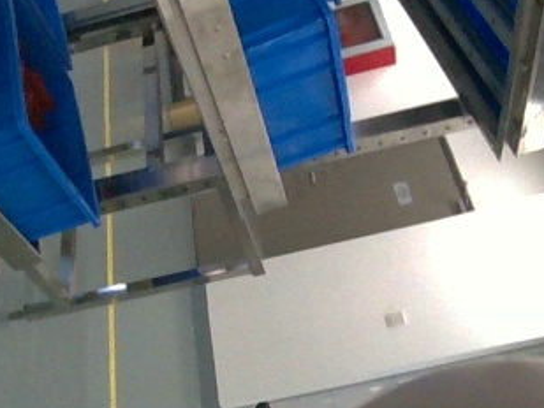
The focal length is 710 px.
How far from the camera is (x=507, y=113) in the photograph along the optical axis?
132.6cm

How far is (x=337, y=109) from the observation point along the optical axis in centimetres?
135.1

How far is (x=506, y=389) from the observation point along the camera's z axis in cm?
7.9

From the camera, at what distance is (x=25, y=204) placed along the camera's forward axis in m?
1.44

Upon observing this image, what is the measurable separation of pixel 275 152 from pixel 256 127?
14.3 cm

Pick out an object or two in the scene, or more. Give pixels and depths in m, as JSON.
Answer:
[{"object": "tray", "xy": [287, 67], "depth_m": 1.247}]

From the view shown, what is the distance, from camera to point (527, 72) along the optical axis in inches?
47.67

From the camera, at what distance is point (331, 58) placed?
1.26 m

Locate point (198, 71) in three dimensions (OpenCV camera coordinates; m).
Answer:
(-0.119, -0.213, 1.173)

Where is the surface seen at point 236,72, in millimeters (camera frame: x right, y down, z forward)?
(-56, -209, 1165)

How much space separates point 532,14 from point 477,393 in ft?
3.73

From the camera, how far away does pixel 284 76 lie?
1.26 m

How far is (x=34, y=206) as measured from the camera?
1452 mm
